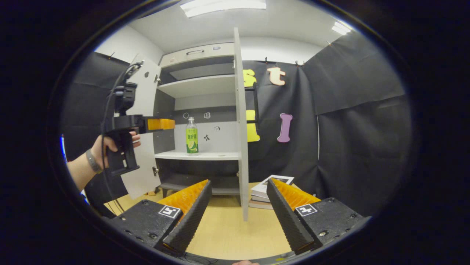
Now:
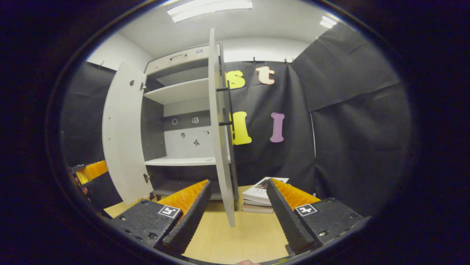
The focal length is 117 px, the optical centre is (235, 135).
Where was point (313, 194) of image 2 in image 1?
[313, 194]
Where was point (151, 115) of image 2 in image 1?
[163, 108]
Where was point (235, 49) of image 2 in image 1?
[248, 48]
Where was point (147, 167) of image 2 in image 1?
[156, 160]
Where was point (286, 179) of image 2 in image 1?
[291, 178]
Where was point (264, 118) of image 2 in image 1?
[273, 118]
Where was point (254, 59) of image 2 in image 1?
[266, 59]
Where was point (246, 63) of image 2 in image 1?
[258, 63]
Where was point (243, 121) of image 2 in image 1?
[253, 119]
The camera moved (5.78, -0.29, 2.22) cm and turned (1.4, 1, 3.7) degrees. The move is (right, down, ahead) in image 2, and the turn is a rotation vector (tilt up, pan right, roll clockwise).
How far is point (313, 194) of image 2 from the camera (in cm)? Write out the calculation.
In image 1: (313, 194)
Lens distortion: too large to triangulate
Estimated depth: about 89.0 cm
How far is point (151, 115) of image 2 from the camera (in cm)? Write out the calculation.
In image 1: (163, 108)
Lens distortion: too large to triangulate
Estimated depth: about 59.3 cm
